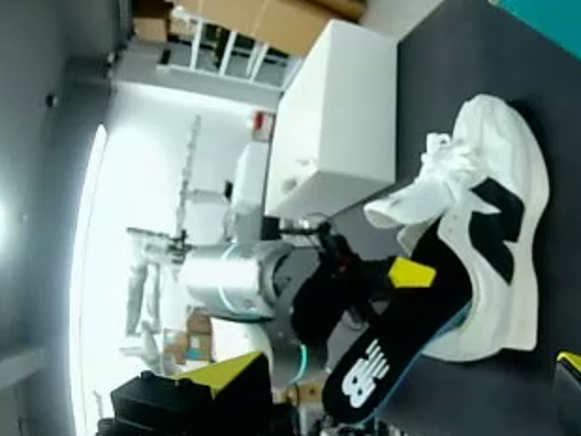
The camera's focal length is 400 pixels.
Of the surface at 502,399 and the surface at 138,203, which is a longer way from the camera? Reply in plain English. That would be the surface at 138,203.
I want the one farther from the camera, the surface at 518,295 or the surface at 85,194. Reply in plain English. The surface at 85,194 is the farther one.
Which has more distance from the camera: the surface at 345,331 or the surface at 166,324? Reply in plain English. The surface at 166,324, it's more distant.
The surface at 508,247 — depth? Reply in plain English. 33 cm, roughly.
dist the surface at 508,247 to the surface at 502,399? Reply in plain English. I'd say 17 cm.
